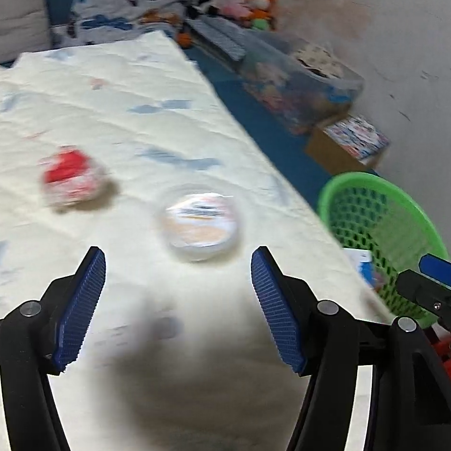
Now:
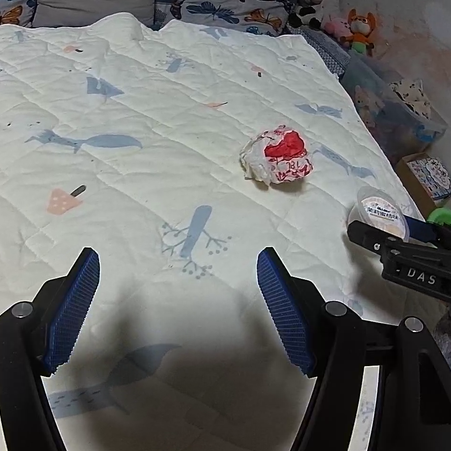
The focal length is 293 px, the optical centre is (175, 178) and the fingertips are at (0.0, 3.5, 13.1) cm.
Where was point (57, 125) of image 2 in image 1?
out of view
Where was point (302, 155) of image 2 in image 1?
[81, 173]
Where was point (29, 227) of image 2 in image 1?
out of view
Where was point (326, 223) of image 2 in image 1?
[130, 237]
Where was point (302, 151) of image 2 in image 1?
[79, 169]
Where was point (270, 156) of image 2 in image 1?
[47, 182]
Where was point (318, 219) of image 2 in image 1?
[121, 233]
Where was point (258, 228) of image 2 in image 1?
[46, 256]
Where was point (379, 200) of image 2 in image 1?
[202, 196]
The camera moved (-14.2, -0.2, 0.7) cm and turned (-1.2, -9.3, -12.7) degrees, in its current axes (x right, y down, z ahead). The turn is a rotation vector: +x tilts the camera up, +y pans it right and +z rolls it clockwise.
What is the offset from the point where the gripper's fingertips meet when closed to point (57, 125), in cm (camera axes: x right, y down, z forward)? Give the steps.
Match in image 1: out of view, so can't triangulate
Depth by eye ≈ 26.1 cm
Right of the camera ≈ -11.4 cm
Down from the camera ≈ -5.0 cm
Offset = (right, down, depth) − fingertips = (-11.4, -5.0, 26.1) − (0.0, 3.5, 13.1) = (-11.4, -8.5, 13.0) cm
Between the fingers? no
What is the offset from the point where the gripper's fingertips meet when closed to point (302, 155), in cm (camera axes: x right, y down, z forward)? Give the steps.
Match in image 1: (81, 173)
Lens distortion: too large to triangulate
Depth by eye ≈ 23.0 cm
Right of the camera ≈ 10.7 cm
Down from the camera ≈ -1.9 cm
Offset = (right, down, depth) − fingertips = (10.7, -1.9, 23.0) − (0.0, 3.5, 13.1) = (10.7, -5.4, 9.9) cm
Between the fingers? no
